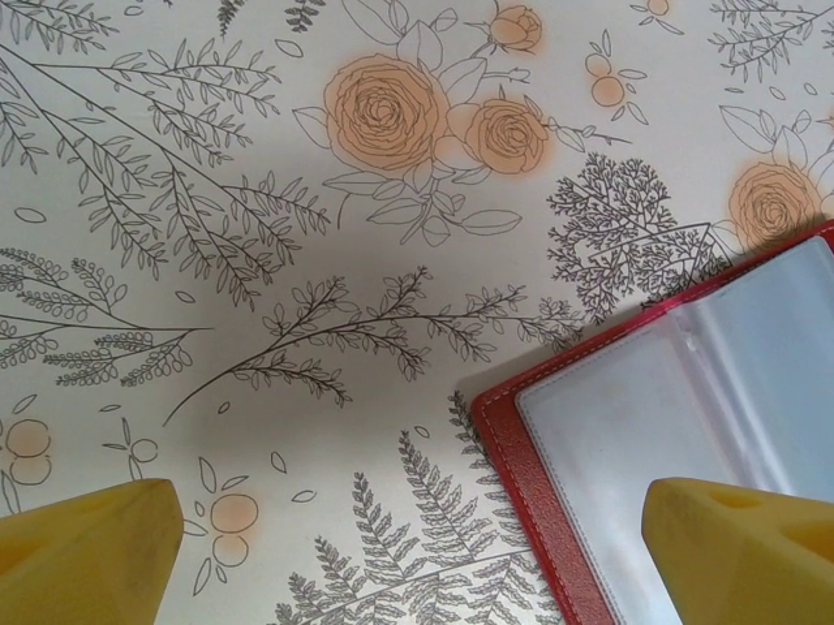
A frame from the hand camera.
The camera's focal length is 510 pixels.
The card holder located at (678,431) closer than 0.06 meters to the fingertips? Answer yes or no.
No.

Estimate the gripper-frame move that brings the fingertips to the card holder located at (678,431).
Right: 0.085 meters, down: 0.038 meters, forward: 0.067 meters.

